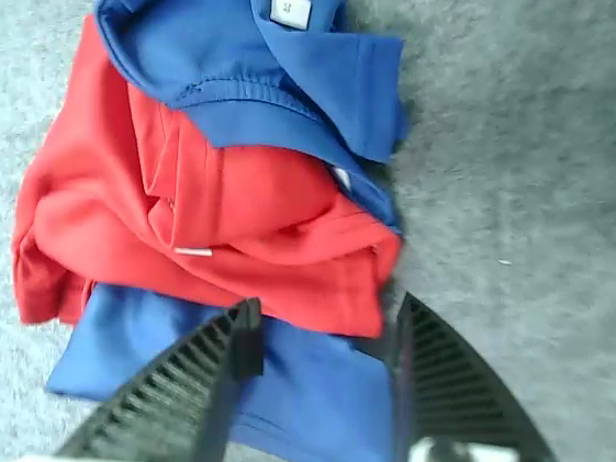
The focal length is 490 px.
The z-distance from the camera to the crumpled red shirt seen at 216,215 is 20 cm.
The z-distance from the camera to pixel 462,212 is 23 cm.
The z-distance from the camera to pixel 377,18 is 23 cm.
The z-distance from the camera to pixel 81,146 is 21 cm.
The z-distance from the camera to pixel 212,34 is 20 cm.
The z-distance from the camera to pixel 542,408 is 22 cm.
